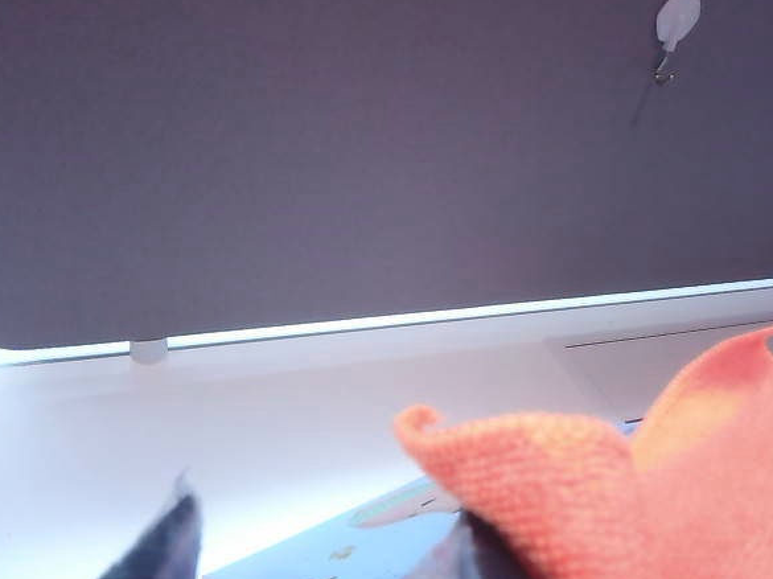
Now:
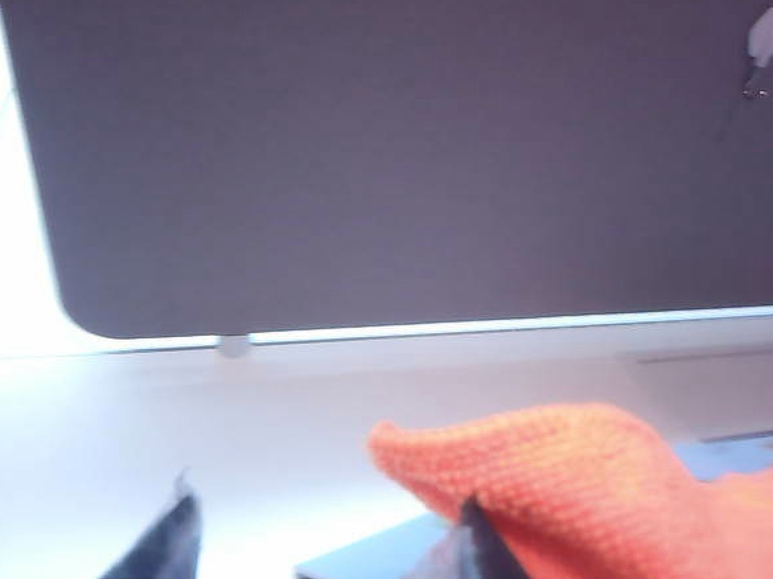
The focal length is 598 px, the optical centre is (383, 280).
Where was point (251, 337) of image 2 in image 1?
[169, 341]
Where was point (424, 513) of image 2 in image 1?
[348, 514]
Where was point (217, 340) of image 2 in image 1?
[129, 346]
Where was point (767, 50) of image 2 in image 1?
[675, 34]
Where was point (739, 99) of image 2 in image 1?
[649, 85]
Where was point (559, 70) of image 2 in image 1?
[468, 57]
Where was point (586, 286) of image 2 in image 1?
[510, 274]
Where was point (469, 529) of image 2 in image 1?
on the gripper
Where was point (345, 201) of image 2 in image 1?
[255, 196]
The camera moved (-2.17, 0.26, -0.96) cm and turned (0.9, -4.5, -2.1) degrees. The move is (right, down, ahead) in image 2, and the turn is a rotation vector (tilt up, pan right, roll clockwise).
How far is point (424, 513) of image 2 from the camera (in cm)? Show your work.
Match in image 1: (348, 514)
Lens distortion: small
Corrected for the turn = (348, 514) rotated by (-0.9, 4.5, 2.1) degrees = (386, 524)
Disparity in x = 386 − 424 = -38 px
Pixels from centre = 386 − 383 = 3 px
Depth = (focal length × move right − pixels from centre × move ahead) / disparity = (598 × (-2.17) − 3 × (-0.96)) / (-38) = (-1297.66 − (-2.88)) / (-38) = -1294.78 / (-38) = 34.1 cm
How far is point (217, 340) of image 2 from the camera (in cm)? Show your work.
Match in image 1: (129, 346)
Lens distortion: small
Corrected for the turn = (129, 346) rotated by (-0.9, 4.5, 2.1) degrees = (180, 345)
Disparity in x = 180 − 217 = -37 px
Pixels from centre = 180 − 383 = -203 px
Depth = (focal length × move right − pixels from centre × move ahead) / disparity = (598 × (-2.17) − (-203) × (-0.96)) / (-37) = (-1297.66 − 194.88) / (-37) = -1492.54 / (-37) = 40.3 cm
